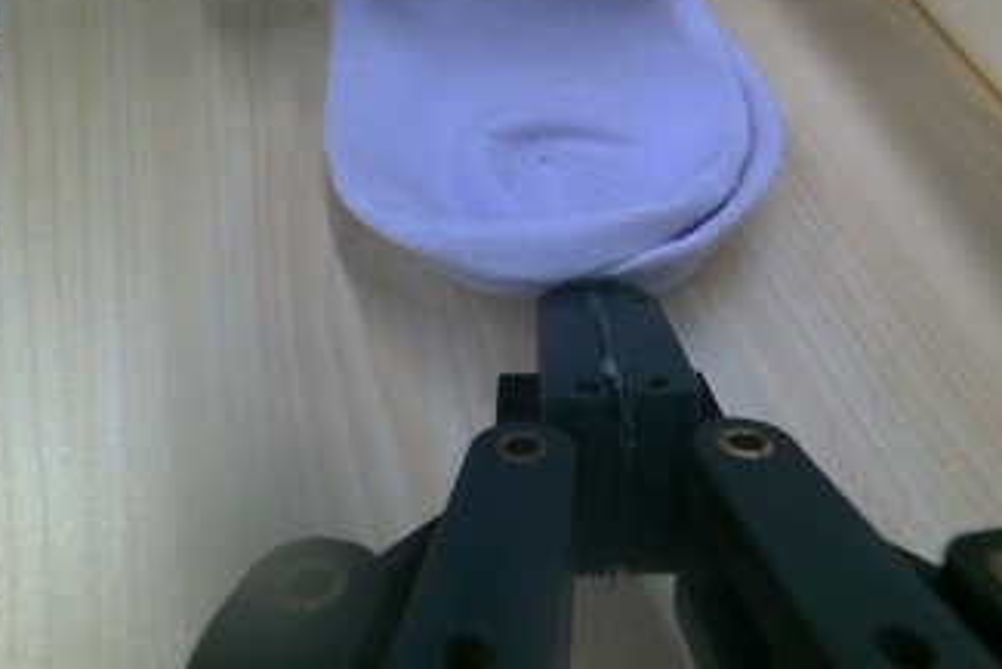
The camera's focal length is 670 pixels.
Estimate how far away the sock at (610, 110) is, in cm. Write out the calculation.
True size: about 7.5 cm
Opposite edges: (328, 110), (775, 110)
Apparent size = 775 - 328 = 447 px
Depth = focal length * true size / apparent size = 670 * 7.5 / 447 = 11.2 cm
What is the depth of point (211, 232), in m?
0.13
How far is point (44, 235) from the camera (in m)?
0.13
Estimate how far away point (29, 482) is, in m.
0.11
